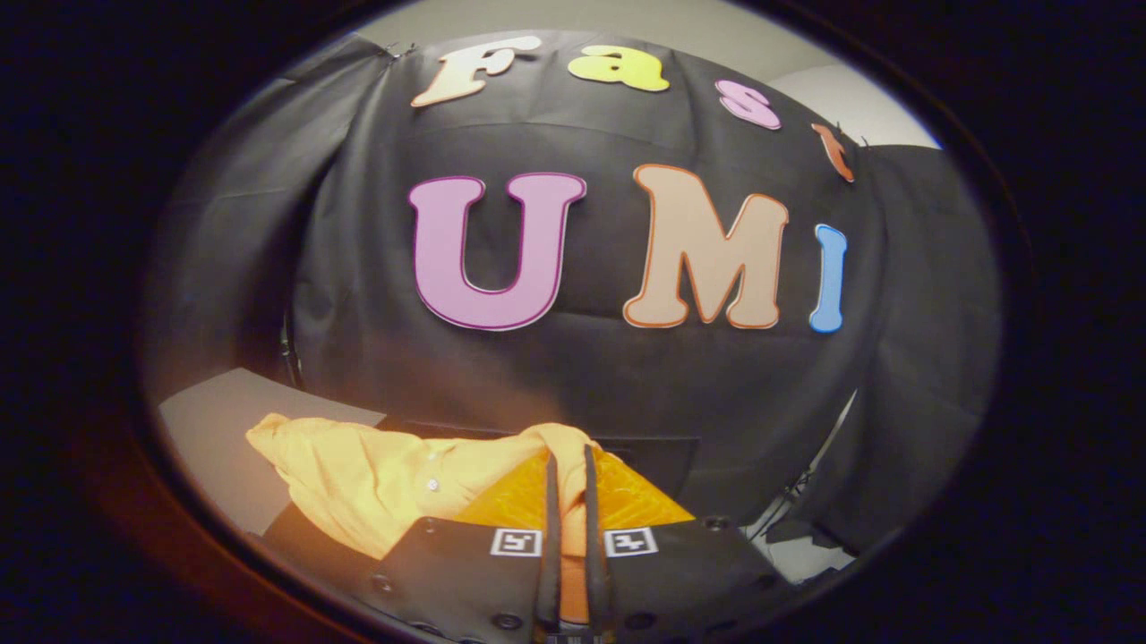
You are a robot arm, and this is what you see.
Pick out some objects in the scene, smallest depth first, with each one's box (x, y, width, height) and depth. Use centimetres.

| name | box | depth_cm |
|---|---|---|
| purple letter | [409, 173, 177, 158] | 40.3 |
| yellow letter | [623, 164, 165, 164] | 40.3 |

